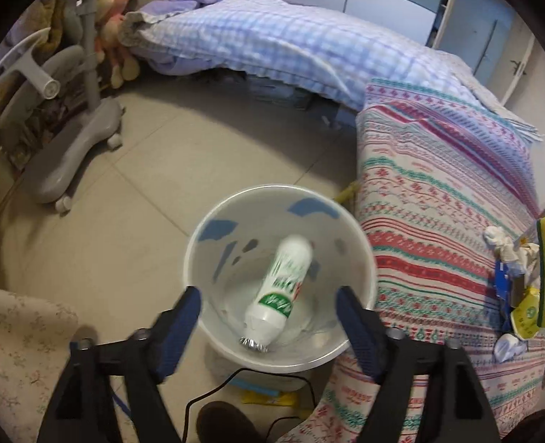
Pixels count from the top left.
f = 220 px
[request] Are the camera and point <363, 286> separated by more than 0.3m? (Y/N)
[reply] N
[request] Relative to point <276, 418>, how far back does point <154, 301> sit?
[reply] ~0.104m
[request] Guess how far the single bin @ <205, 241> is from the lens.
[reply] ~0.210m
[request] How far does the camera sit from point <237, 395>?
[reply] ~0.347m
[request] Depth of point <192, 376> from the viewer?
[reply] ~0.359m
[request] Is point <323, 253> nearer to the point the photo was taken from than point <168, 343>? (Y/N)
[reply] N
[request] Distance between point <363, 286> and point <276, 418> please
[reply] ~0.383m
